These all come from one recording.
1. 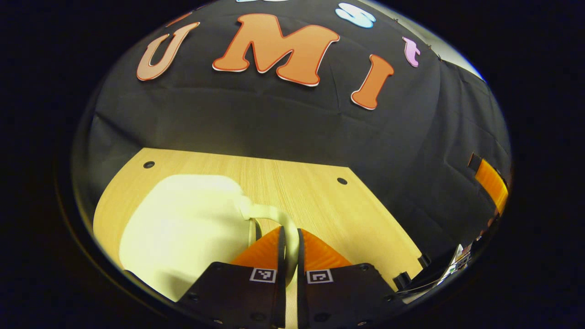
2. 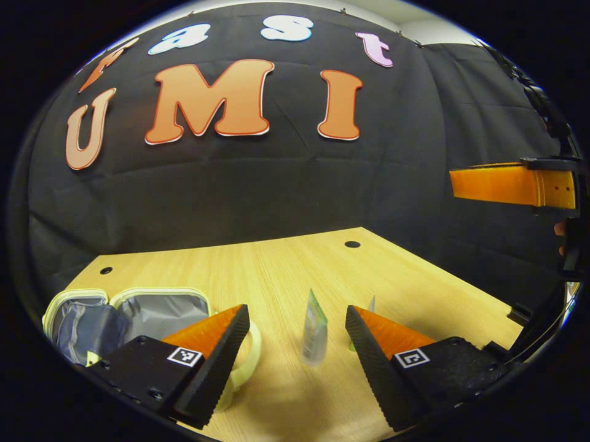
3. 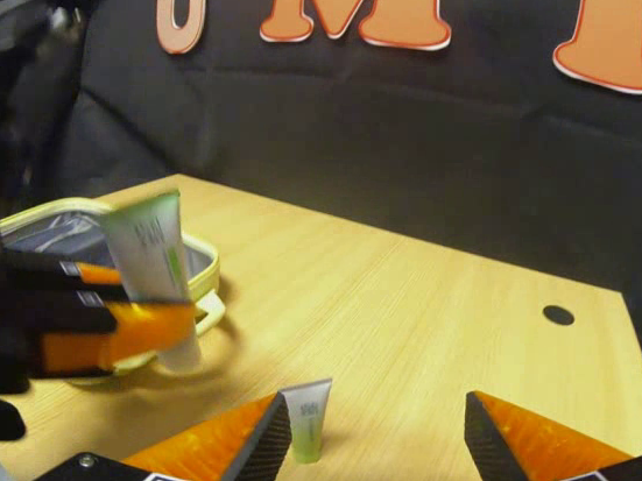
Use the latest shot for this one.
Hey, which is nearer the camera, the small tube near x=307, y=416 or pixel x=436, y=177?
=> the small tube near x=307, y=416
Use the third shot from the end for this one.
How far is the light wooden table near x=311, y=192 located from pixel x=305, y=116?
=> 34.7 cm
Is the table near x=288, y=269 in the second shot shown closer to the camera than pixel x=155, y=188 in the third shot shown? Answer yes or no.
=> yes
